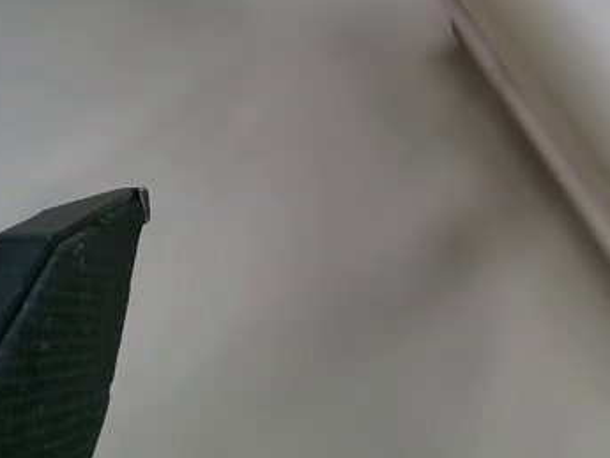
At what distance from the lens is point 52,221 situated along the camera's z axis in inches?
3.31

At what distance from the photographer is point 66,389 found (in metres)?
0.079

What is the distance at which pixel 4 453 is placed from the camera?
0.067 m

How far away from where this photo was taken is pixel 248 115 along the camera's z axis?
0.796ft

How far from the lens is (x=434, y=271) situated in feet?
0.718

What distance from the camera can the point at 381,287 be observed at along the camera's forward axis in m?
0.208

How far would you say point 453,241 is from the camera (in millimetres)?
230

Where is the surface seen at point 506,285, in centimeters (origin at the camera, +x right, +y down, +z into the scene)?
(6.5, 1.8, 22.2)

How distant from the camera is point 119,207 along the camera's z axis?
92 mm

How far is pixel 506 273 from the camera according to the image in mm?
225

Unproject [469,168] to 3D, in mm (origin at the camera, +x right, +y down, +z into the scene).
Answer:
(61, -22, 254)
